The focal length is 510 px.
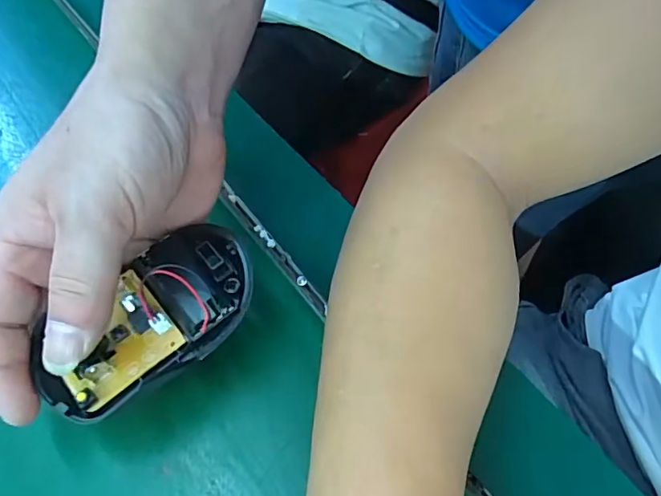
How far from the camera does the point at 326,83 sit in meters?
0.65

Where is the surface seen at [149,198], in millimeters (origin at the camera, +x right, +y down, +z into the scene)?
(-68, -18, 189)

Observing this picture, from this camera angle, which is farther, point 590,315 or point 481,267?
point 590,315

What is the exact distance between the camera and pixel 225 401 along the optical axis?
9.35 inches

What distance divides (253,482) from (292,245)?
0.12 meters

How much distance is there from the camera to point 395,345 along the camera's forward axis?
0.19 m

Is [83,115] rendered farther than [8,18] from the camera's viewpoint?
No

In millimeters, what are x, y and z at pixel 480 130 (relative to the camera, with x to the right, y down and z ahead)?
(64, -50, 217)

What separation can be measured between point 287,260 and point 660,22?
196mm

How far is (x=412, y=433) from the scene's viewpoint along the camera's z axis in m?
0.18

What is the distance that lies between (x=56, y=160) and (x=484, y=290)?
0.558 feet

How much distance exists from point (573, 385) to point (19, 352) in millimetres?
381

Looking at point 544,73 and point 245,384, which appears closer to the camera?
point 544,73

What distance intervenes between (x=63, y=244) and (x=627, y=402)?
37.0 centimetres

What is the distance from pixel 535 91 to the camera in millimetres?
203

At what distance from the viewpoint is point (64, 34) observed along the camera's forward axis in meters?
0.40

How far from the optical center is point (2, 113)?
1.136 feet

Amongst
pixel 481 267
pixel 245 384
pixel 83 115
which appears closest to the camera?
pixel 83 115

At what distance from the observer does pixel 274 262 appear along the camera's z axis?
28.5 centimetres

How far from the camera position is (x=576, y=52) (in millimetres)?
194

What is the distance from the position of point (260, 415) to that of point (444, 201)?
0.418ft

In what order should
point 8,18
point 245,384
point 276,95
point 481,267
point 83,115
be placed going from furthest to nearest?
point 276,95 → point 8,18 → point 245,384 → point 481,267 → point 83,115

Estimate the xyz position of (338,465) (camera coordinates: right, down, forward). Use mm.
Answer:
(3, 76, 177)
